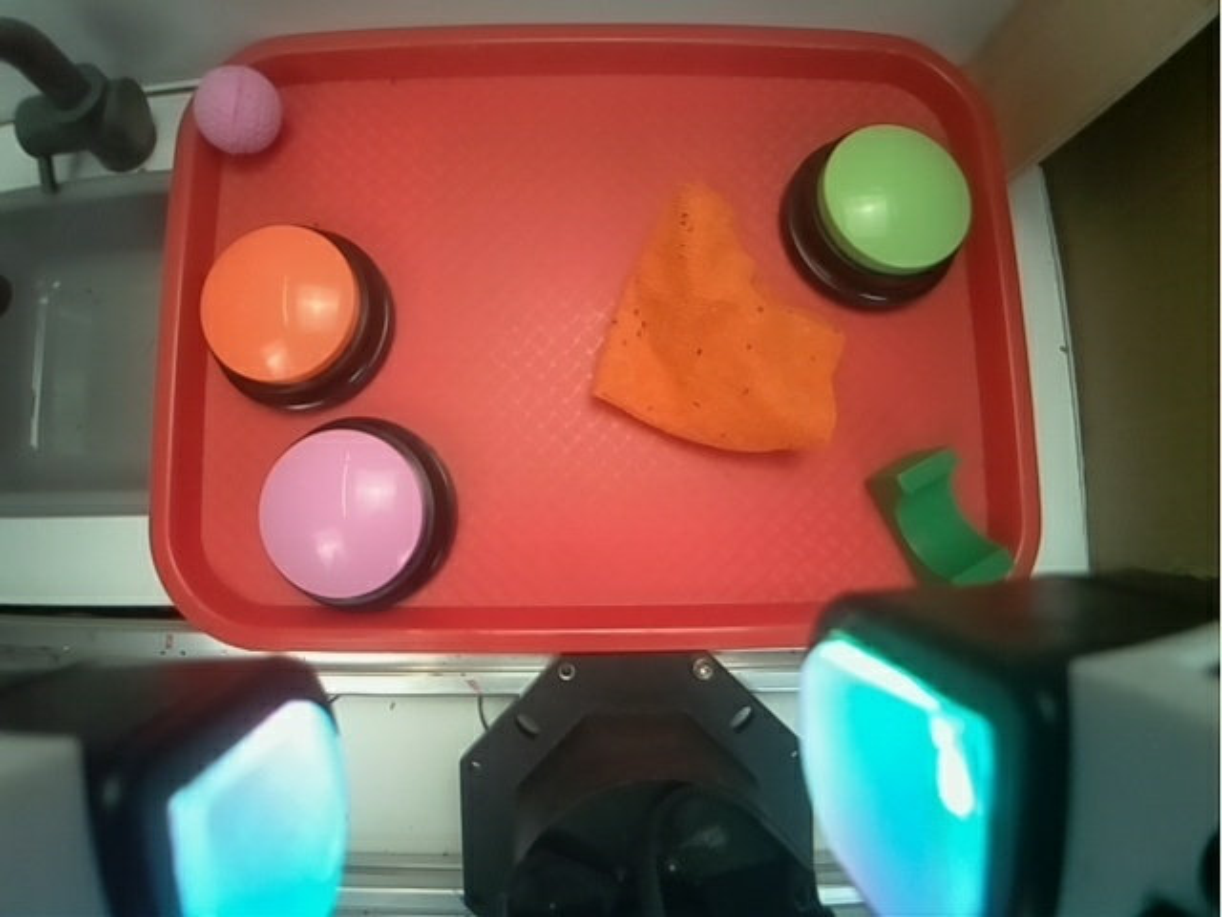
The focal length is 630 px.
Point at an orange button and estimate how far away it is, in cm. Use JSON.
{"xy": [281, 291], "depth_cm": 26.7}
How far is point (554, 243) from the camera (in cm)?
30.4
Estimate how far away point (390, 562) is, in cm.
25.2
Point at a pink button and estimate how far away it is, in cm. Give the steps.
Pixel: (346, 505)
Opposite edges: (284, 575), (406, 453)
Span in the image = sqrt((406 - 284)**2 + (575 - 453)**2) = 173 px
Physical span ~ 7.1 cm
Distance = focal length * physical span / span in the image = 630 * 7.1 / 173 = 25.9 cm
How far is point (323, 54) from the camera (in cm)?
30.0
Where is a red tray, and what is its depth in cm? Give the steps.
Pixel: (503, 167)
Opposite edges: (161, 339), (1022, 339)
Span in the image = 1022 - 161 = 861 px
Physical span ~ 40.6 cm
Distance = focal length * physical span / span in the image = 630 * 40.6 / 861 = 29.7 cm
